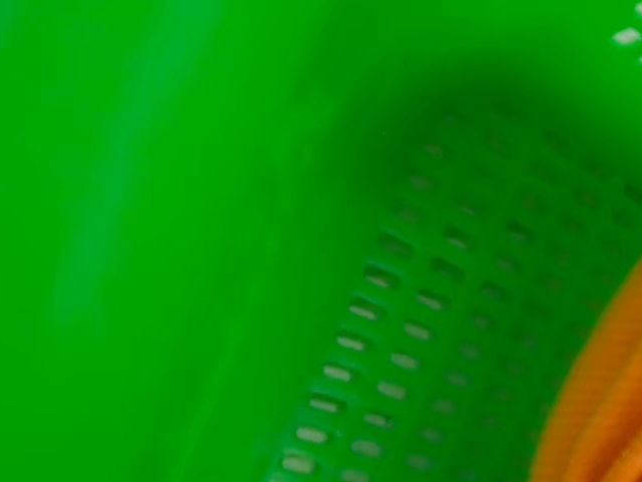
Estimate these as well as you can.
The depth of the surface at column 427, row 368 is 0.157 m.
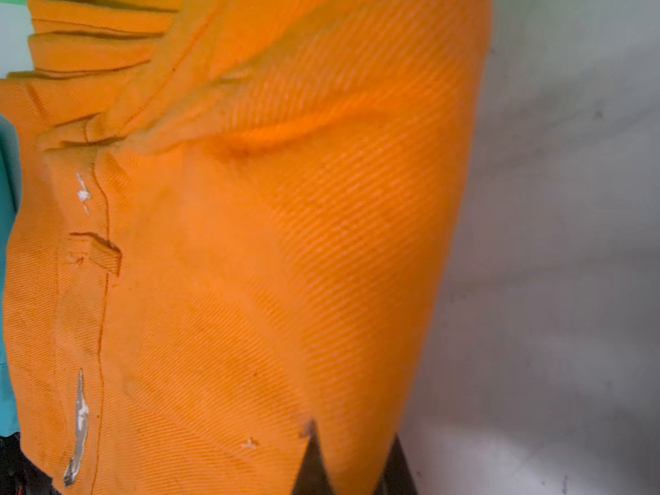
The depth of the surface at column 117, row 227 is 0.175 m.
